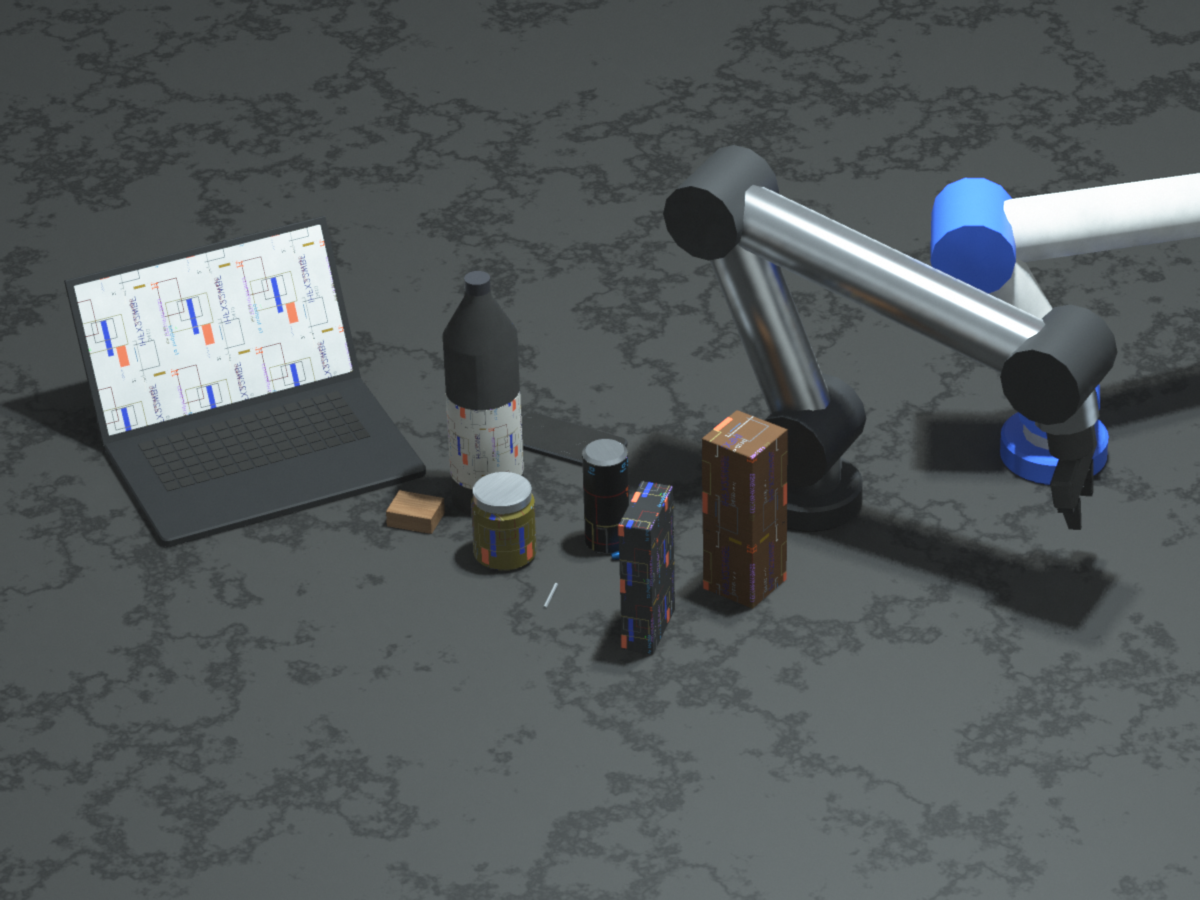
depth of the can
4.36 meters
Range to the laptop?
4.66 meters
What's the grasp width for the box @ (744, 508)?
0.10 meters
what is distance of the box @ (744, 508) to the camera
4.24 meters
the laptop how wide
0.34 meters
The box @ (744, 508): how long?
0.23 meters
